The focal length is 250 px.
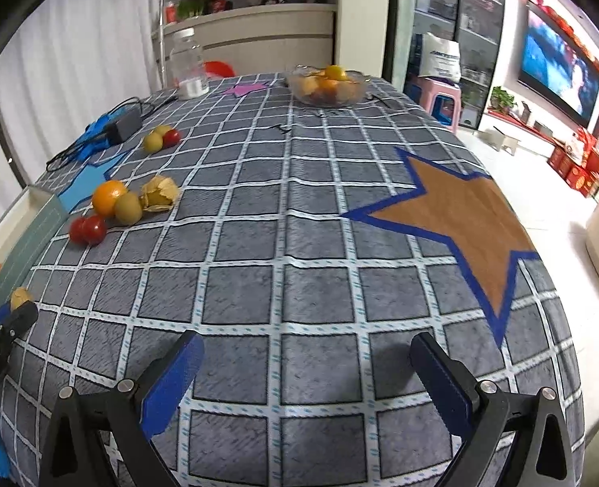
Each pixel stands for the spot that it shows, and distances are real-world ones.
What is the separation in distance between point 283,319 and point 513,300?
0.477 feet

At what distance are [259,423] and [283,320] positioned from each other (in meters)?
0.052

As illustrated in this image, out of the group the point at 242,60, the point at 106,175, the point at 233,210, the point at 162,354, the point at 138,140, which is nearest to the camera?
the point at 162,354

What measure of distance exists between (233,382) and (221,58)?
65.03 inches

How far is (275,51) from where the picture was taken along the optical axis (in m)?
1.156

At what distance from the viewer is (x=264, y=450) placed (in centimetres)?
7.6

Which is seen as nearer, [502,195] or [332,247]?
[332,247]

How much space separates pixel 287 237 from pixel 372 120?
0.223 m

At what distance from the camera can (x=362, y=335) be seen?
0.365 feet

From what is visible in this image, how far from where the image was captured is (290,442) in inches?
3.10

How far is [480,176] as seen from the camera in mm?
189

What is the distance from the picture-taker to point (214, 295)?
0.127 meters

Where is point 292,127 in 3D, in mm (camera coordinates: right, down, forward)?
(-8, -133, 261)

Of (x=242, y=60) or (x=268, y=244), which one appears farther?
(x=242, y=60)

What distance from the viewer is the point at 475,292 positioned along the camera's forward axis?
120 mm

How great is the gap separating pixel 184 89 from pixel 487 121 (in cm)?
239.0

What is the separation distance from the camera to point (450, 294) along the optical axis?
0.122 meters

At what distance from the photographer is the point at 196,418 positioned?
3.32 inches

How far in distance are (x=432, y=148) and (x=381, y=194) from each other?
0.378ft

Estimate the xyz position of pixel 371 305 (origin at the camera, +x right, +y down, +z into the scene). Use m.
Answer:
(0.037, 0.032, 0.122)

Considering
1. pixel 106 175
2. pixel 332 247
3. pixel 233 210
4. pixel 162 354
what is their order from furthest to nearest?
pixel 106 175, pixel 233 210, pixel 332 247, pixel 162 354

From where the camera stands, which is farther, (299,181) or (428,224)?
(299,181)

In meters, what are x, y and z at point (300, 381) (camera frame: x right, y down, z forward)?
(0.000, 0.061, 0.098)
